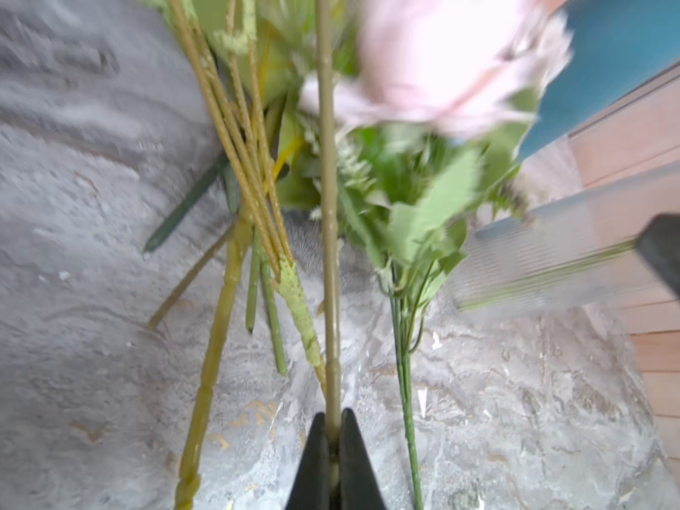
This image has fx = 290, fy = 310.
The depth at point (435, 160) is 12.7cm.
Relative to the camera, point (436, 184) sits at a depth of 12.9cm.
From the viewpoint of this photo, point (9, 55) is 14.4cm away.
Point (24, 256) lies at a distance from point (209, 370) of about 9.6cm.
